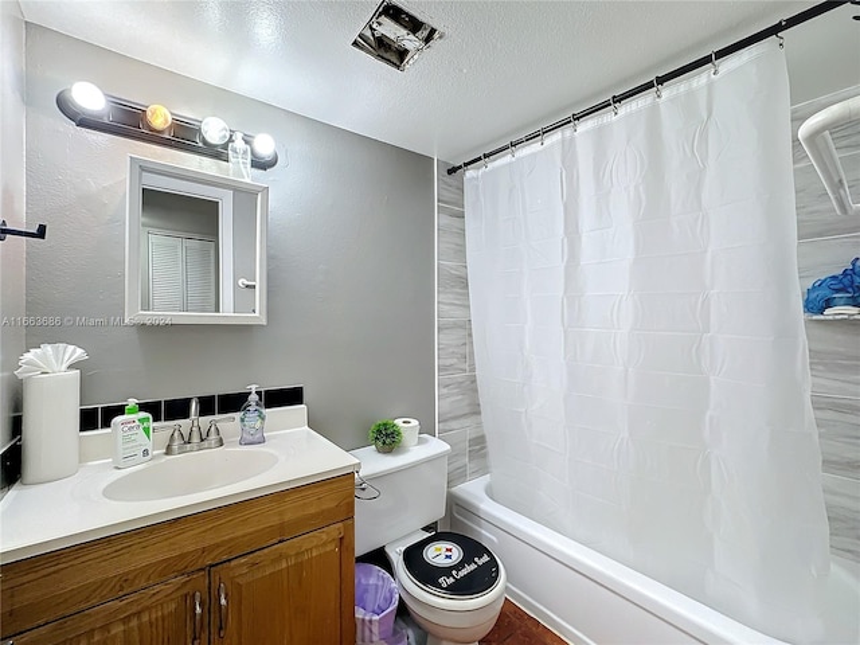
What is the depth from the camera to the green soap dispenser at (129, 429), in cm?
113.7
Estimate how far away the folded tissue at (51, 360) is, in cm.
104.1
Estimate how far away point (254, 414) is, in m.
1.343
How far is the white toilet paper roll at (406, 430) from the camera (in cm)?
170.7
